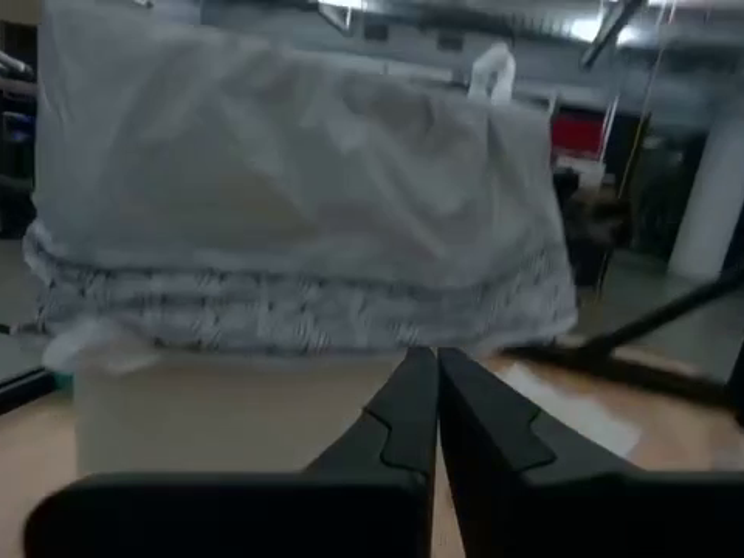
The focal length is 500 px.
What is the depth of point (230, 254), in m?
0.20
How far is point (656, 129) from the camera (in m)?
4.36
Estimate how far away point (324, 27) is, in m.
4.34
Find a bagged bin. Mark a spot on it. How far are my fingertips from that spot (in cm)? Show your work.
Where the fingertips would meet: at (441, 371), depth ≈ 11.0 cm
Bagged bin: at (284, 202), depth ≈ 20.1 cm
Ahead = object depth - fingertip depth = 20.1 - 11.0 = 9.1 cm
Right of the fingertips ≈ -5.4 cm
Down from the fingertips ≈ -5.2 cm
Distance = √(ahead² + right² + down²) = √(9.1² + (-5.4)² + (-5.2)²) = 11.8 cm
